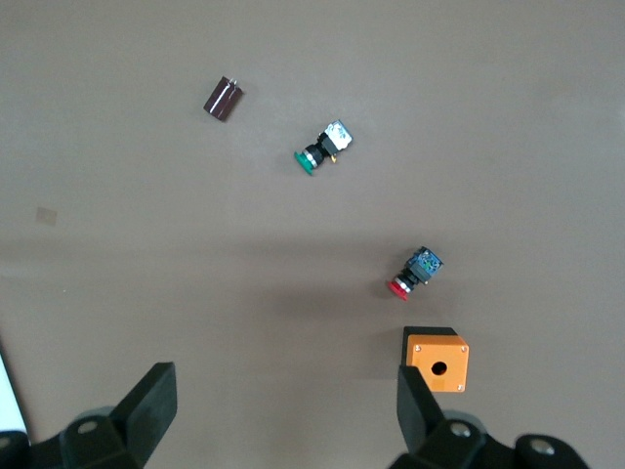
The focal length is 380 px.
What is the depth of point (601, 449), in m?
0.606
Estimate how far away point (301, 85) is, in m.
0.519
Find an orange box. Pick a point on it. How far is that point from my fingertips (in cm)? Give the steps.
Where the fingertips would meet: at (290, 373), depth ≈ 16.4 cm
Orange box: at (437, 351), depth ≈ 51.8 cm
Forward = object depth - fingertip depth = 51.8 - 16.4 = 35.4 cm
Right of the fingertips ≈ 17.8 cm
Down from the fingertips ≈ 9.9 cm
Total distance = √(forward² + right² + down²) = √(35.4² + 17.8² + 9.9²) = 40.8 cm
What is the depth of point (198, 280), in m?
0.571
